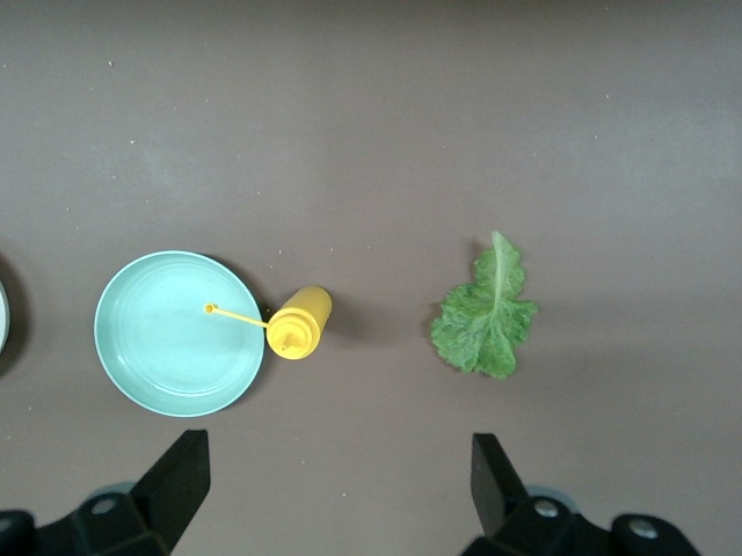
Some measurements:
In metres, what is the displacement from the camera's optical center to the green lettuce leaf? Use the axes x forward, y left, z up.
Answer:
[0.516, -0.130, -0.044]
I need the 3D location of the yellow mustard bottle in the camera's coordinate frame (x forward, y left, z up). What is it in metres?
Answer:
[0.389, 0.065, -0.037]
